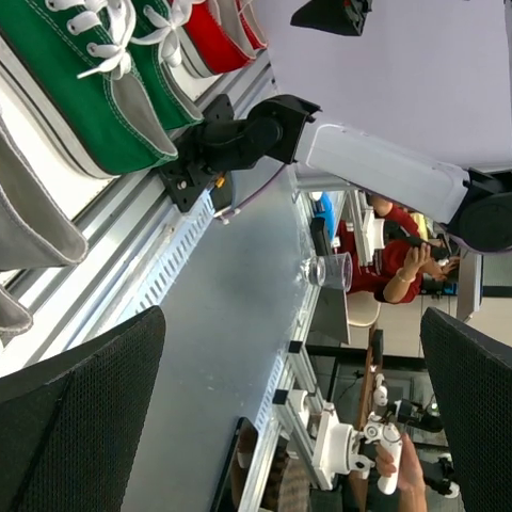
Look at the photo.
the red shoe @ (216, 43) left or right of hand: left
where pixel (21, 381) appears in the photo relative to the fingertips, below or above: below
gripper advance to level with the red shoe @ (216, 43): 427 millimetres
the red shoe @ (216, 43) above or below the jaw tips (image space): above
